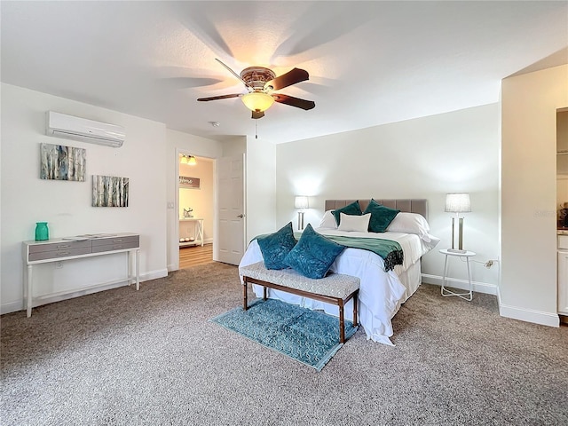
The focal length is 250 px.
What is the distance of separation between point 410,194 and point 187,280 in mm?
3929

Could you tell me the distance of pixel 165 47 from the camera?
2.20 metres

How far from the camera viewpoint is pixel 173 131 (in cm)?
476

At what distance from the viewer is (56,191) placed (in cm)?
327

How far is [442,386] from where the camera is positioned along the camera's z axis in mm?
1690

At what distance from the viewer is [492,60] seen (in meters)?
2.43

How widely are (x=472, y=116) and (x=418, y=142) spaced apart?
744 millimetres

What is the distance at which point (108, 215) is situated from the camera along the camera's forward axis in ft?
12.4

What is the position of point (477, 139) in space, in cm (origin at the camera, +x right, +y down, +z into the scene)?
(275, -104, 362)

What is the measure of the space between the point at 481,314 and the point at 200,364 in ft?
9.74

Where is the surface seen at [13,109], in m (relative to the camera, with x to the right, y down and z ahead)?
(-3.16, -1.21, 2.97)

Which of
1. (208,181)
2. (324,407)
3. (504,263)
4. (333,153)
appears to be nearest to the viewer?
(324,407)

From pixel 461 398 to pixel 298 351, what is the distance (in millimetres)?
1109

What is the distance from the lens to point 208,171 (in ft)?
27.1

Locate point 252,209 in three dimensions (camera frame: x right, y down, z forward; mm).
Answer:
(-657, -83, 5289)

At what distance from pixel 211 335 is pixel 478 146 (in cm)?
421

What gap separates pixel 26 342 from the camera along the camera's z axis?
88.7 inches

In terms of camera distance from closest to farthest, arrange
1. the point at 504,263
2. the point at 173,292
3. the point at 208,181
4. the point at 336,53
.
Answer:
1. the point at 336,53
2. the point at 504,263
3. the point at 173,292
4. the point at 208,181

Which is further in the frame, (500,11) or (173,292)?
(173,292)

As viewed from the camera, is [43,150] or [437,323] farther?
[43,150]

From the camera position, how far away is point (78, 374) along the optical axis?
1.83 m

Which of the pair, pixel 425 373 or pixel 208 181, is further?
pixel 208 181

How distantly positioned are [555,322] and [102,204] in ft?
18.2
